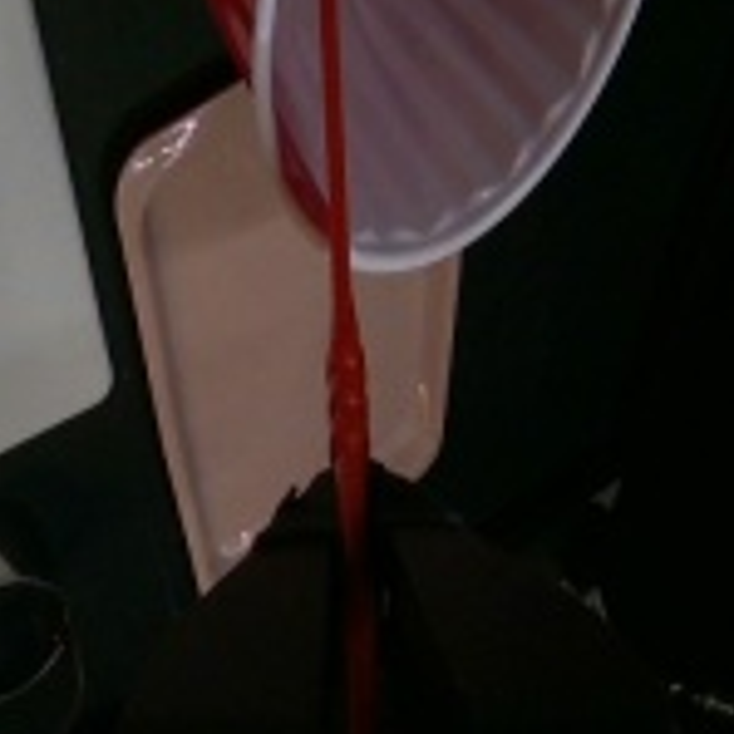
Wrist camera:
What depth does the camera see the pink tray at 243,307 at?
12.8 in

